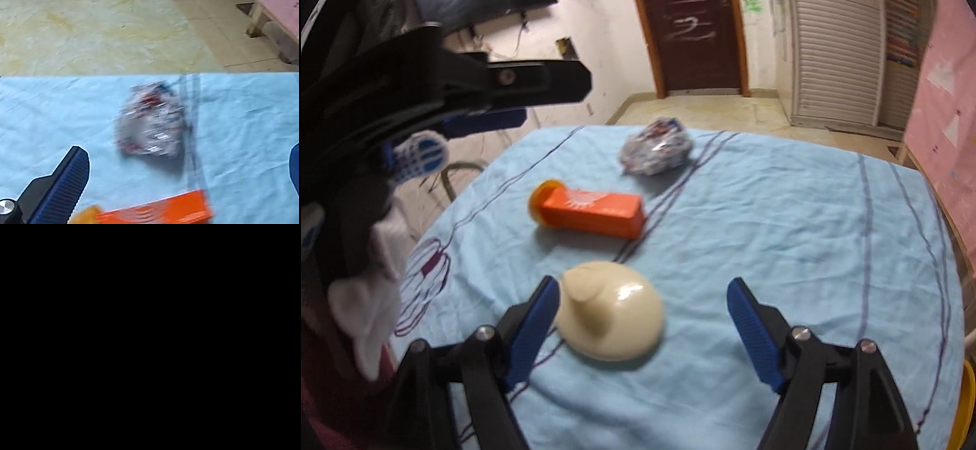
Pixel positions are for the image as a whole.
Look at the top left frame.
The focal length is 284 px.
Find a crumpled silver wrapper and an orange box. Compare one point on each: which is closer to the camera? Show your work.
Crumpled silver wrapper: at (150, 122), depth ≈ 23.2 cm
Orange box: at (156, 222), depth ≈ 16.8 cm
Comparison: 16.8 < 23.2
Closer to the camera: orange box
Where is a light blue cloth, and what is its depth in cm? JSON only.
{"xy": [1, 129], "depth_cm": 21.3}
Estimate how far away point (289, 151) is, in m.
0.27
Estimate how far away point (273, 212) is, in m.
0.22
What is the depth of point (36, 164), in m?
0.20
